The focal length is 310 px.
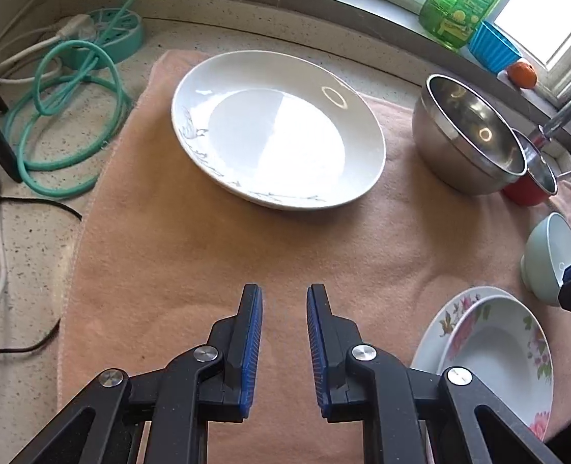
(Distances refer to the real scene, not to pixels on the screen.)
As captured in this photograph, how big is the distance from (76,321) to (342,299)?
0.18 meters

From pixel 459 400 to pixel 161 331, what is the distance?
164mm

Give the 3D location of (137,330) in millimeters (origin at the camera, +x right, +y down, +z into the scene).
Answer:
(-89, 60, 167)

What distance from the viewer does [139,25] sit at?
29.3cm

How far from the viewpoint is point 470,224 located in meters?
0.29

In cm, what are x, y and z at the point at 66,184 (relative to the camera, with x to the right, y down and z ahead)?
(-18.9, -3.8, 22.0)

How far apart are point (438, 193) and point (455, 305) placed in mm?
130

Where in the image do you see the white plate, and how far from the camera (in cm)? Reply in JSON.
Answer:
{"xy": [278, 129], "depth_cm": 26.4}

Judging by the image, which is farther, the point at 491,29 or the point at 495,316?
the point at 491,29

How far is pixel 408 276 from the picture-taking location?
0.24m

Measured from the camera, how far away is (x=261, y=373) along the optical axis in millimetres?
180

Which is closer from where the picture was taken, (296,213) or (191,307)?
(191,307)

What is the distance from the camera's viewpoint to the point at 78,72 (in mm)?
249

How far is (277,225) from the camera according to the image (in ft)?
0.74

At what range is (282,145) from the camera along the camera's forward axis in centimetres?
25.7

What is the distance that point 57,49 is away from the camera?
18.0cm

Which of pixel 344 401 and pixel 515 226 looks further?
pixel 515 226

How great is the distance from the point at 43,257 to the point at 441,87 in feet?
1.38
